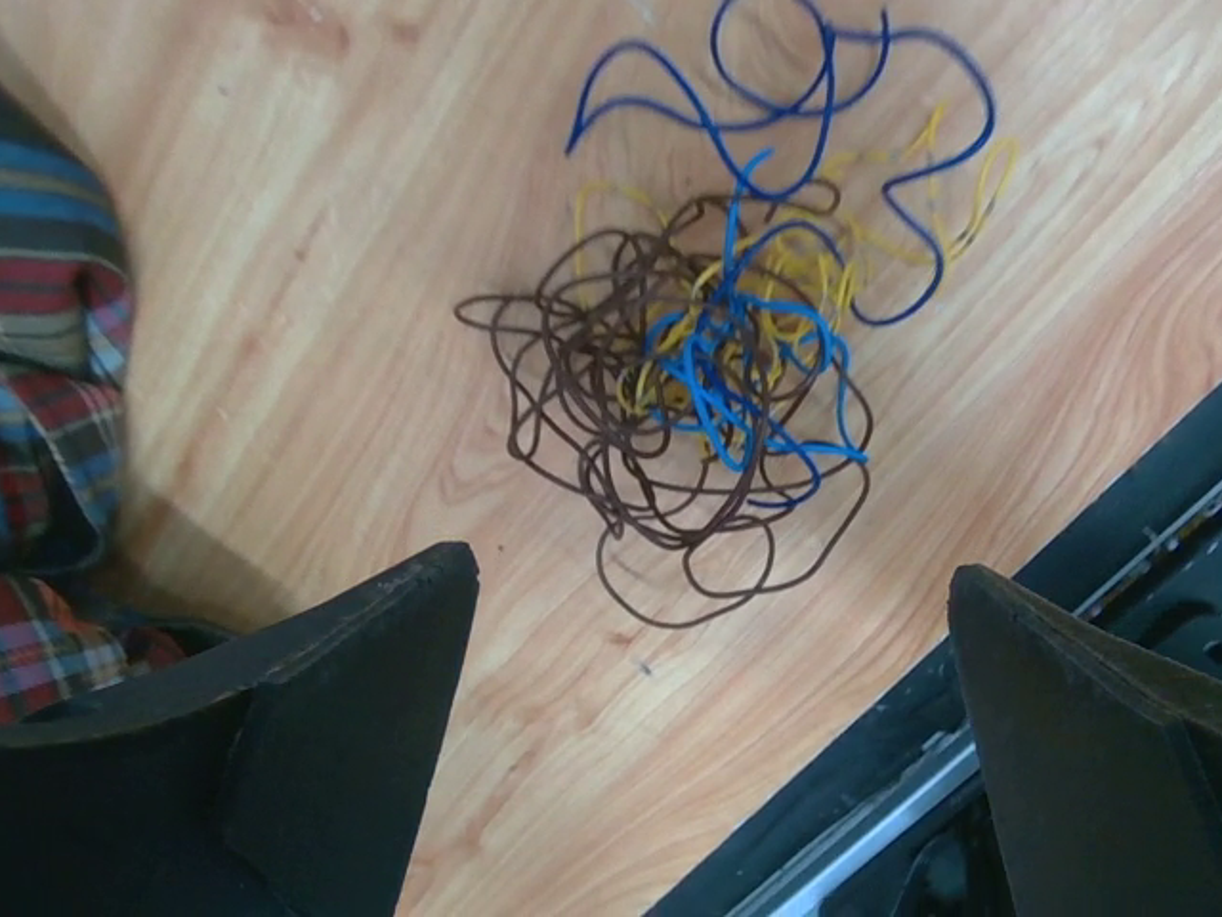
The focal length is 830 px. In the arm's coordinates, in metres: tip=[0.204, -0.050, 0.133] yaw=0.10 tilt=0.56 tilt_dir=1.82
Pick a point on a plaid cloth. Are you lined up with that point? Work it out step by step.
Plaid cloth: pixel (10, 291)
Where the gripper would land: (749, 412)
Error right in the picture ≈ -0.217 m
Error up in the picture ≈ 0.036 m
Picture right, in the arm's axes = (cos(yaw), sin(yaw)) = (cos(0.10), sin(0.10)) = (0.995, 0.100)
Picture up, in the arm's axes = (-sin(yaw), cos(yaw)) = (-0.100, 0.995)
Move = error right × picture right + error up × picture up = -0.217 × (0.995, 0.100) + 0.036 × (-0.100, 0.995) = (-0.220, 0.014) m
Target = tip + move = (0.204, -0.050) + (-0.220, 0.014) = (-0.016, -0.036) m
Length of the move = √((-0.220)² + 0.014²) = 0.220 m
Lined up (within 0.02 m)? 0.220 ≥ 0.02, so no
